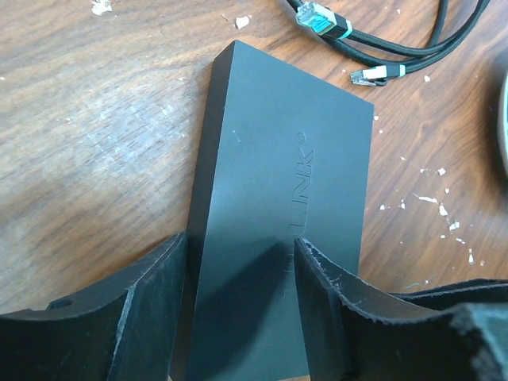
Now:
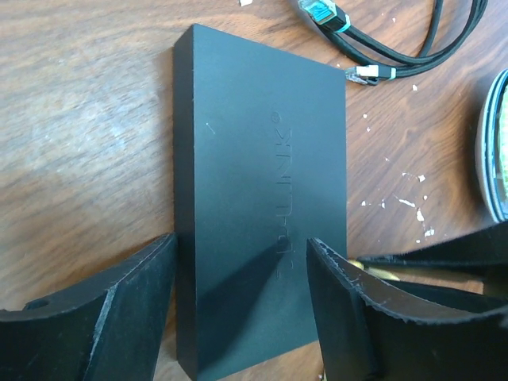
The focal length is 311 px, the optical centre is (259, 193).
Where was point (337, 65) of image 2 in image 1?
[343, 70]
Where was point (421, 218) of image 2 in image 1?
[445, 212]
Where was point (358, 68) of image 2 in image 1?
[364, 72]
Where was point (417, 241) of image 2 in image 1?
[442, 237]
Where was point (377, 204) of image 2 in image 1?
[396, 206]
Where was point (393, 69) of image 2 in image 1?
[402, 66]
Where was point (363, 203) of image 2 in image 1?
[382, 207]
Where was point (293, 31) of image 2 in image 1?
[293, 44]
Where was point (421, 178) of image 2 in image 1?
[441, 171]
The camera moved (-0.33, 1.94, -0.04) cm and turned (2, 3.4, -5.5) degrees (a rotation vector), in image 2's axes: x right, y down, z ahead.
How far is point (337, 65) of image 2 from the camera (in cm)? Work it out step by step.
Same point in image 1: (343, 70)
Lens distortion: small
Without the rotation = (343, 70) rotated by (-2, -3.4, 5.5) degrees = (333, 92)
Shift in y = 92 - 65 = 27 px
Pixels from centre = 92 - 193 = -101 px
Depth = (focal length × move down - pixels from centre × move ahead) / shift = (311 × 1.94 - (-101) × (-0.04)) / 27 = (603.34 - 4.04) / 27 = 599.3 / 27 = 22.2 cm
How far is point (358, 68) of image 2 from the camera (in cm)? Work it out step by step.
Same point in image 1: (364, 72)
Lens distortion: small
Without the rotation = (364, 72) rotated by (-2, -3.4, 5.5) degrees = (353, 96)
Shift in y = 96 - 68 = 28 px
Pixels from centre = 96 - 193 = -97 px
Depth = (focal length × move down - pixels from centre × move ahead) / shift = (311 × 1.94 - (-97) × (-0.04)) / 28 = (603.34 - 3.88) / 28 = 599.46 / 28 = 21.4 cm
